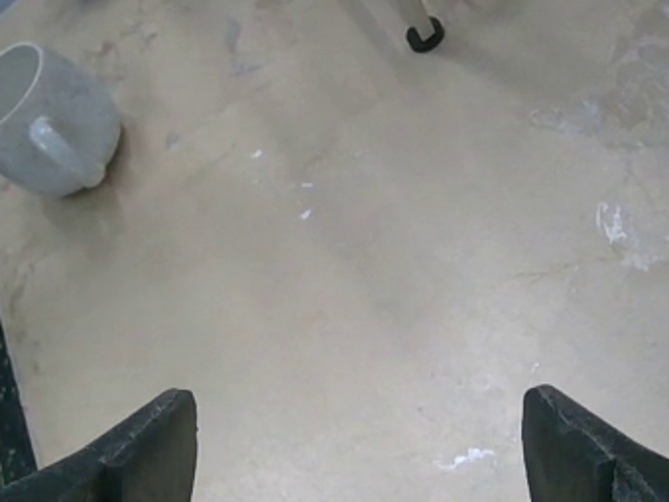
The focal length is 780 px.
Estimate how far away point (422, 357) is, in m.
0.396
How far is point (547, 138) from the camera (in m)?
0.418
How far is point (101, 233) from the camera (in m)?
0.554
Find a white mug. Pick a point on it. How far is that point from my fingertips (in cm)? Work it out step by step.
Where the fingertips would meet: at (357, 401), depth ~ 15.0 cm
White mug: at (38, 113), depth ~ 50.8 cm
Ahead = object depth - fingertip depth = 50.8 - 15.0 = 35.8 cm
Right of the fingertips ~ -21.4 cm
Down from the fingertips ~ -15.2 cm
Straight-line distance = sqrt(ahead**2 + right**2 + down**2) = sqrt(35.8**2 + (-21.4)**2 + (-15.2)**2) = 44.4 cm
